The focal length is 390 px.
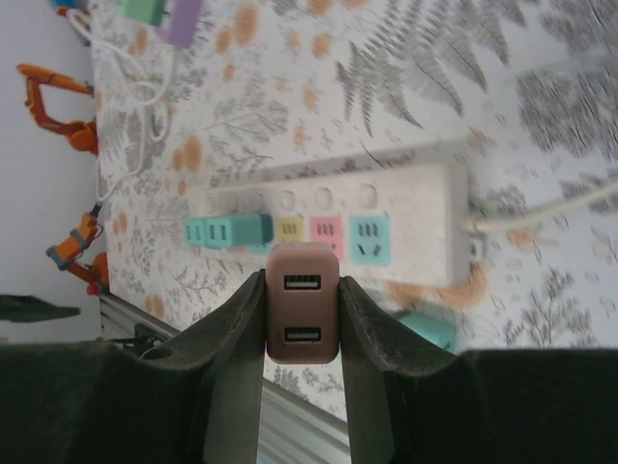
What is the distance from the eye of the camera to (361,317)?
0.322 ft

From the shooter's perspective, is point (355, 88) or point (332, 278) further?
point (355, 88)

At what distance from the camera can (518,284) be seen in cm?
23.8

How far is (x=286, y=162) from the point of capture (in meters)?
0.377

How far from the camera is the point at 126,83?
0.628 metres

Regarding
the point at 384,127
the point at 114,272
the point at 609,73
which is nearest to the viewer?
the point at 609,73

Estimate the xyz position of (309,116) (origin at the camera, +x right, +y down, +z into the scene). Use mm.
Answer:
(0, -104, 350)

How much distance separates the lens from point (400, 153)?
0.288 meters

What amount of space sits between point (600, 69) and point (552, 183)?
2.41 inches

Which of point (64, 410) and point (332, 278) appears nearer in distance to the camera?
point (64, 410)

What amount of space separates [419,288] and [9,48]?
840 mm

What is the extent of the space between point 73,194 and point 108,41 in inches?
12.42

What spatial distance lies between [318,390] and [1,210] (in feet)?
2.283

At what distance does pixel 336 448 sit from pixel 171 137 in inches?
16.99

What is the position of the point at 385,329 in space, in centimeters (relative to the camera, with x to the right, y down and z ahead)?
(1.8, 2.2, 9.0)

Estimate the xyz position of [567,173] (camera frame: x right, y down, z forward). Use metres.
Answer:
(0.143, -0.032, 0.215)

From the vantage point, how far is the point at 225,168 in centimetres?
45.1

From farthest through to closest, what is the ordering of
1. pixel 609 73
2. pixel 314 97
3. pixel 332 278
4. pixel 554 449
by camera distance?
pixel 314 97 → pixel 609 73 → pixel 332 278 → pixel 554 449

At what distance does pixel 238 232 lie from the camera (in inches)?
12.82

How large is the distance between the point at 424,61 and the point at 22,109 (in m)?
0.775

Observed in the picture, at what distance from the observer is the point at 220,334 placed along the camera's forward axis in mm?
87

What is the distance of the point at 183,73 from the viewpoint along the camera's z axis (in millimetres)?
498

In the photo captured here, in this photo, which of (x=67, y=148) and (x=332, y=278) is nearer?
(x=332, y=278)
